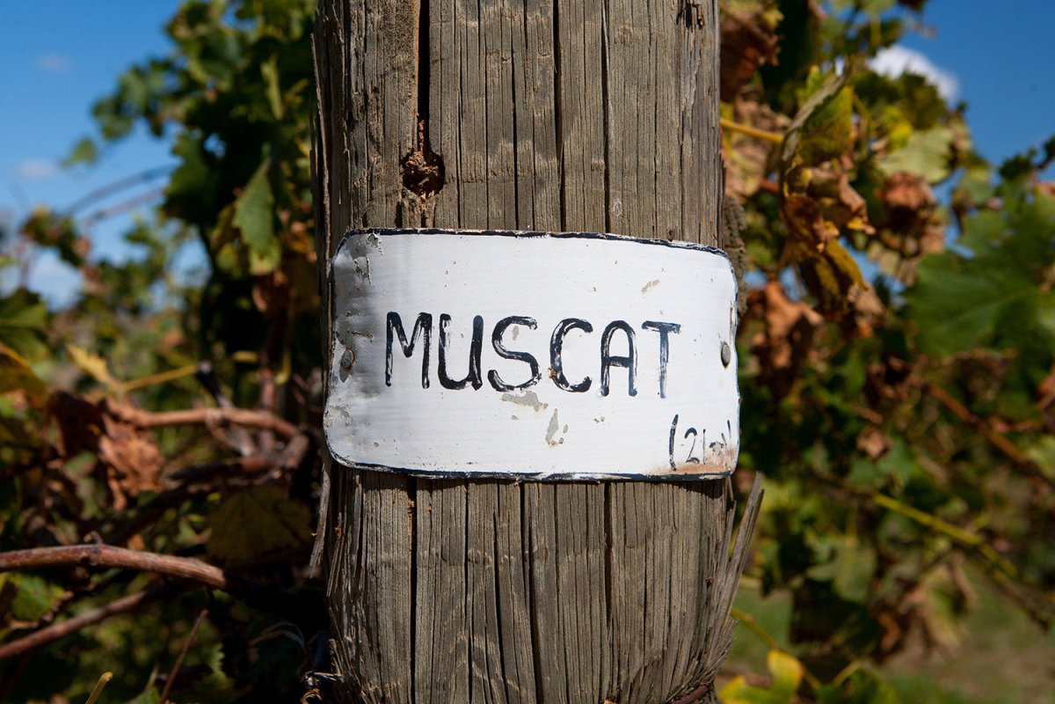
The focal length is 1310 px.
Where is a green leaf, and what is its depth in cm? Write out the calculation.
Location: (964, 303)
Edge pixels: (916, 320), (1029, 280)
Size in the image = √((1029 − 916)² + (320 − 280)²) = 120 px
Physical size ≈ 6.2 cm
Depth = focal length × physical size / size in the image = 1310 × 6.2 / 120 = 67.7 cm
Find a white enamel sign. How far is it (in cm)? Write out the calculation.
Location: (533, 356)
Edge pixels: (333, 344), (735, 366)
Size in the image = √((735 − 333)² + (366 − 344)²) = 403 px
Physical size ≈ 13.6 cm
Depth = focal length × physical size / size in the image = 1310 × 13.6 / 403 = 44.2 cm
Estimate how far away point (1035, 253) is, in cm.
67.1
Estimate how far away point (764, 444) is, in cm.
73.9
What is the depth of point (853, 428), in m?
0.748
